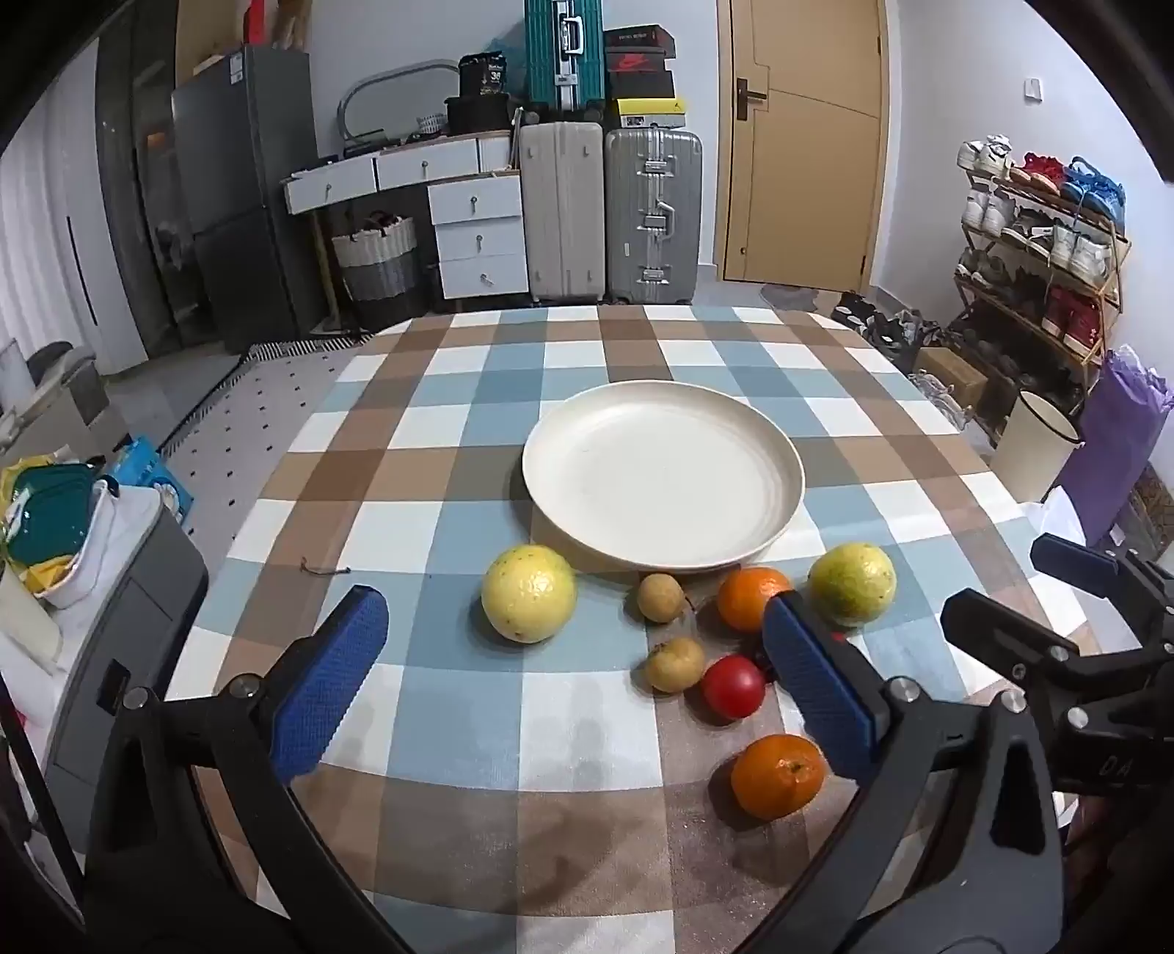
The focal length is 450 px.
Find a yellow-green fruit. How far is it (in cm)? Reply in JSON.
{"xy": [527, 588], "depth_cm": 20.8}
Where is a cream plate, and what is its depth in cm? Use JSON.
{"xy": [662, 475], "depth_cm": 32.6}
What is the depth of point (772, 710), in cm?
18.8
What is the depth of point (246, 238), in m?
1.602
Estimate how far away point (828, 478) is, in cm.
32.3
